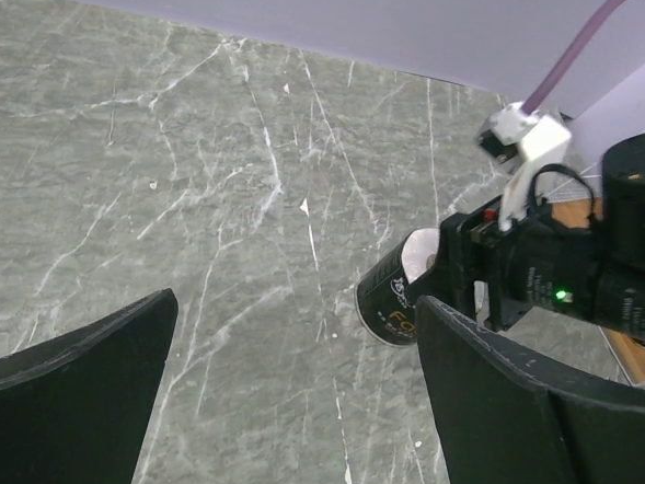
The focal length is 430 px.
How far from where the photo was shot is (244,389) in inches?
15.94

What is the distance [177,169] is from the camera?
48.6 cm

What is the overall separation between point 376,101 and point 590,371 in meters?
0.498

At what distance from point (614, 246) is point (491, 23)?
1.917 feet

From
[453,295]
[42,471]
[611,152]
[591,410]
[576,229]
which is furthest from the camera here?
[453,295]

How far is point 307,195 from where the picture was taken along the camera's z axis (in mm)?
539

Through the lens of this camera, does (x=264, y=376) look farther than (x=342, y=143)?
No

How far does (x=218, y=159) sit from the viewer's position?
0.513 m

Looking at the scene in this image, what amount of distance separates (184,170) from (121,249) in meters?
0.120

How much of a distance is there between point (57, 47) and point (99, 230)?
249 millimetres

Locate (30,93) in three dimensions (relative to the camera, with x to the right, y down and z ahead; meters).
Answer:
(-0.319, -0.162, 0.458)

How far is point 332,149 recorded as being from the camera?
1.946 feet

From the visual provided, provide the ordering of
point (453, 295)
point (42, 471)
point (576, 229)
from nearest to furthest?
point (42, 471), point (576, 229), point (453, 295)

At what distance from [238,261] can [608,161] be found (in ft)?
1.129

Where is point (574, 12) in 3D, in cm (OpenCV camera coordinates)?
(39.7, -36.2, 68.9)

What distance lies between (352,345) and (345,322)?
0.087ft

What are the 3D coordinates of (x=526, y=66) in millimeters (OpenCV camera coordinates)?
(365, -314, 779)

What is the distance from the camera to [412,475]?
1.405 ft

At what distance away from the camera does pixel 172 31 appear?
57.9 centimetres

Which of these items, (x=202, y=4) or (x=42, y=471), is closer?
(x=42, y=471)

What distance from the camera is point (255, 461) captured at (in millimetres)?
379

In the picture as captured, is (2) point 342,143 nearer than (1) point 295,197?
No

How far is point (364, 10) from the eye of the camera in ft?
2.094
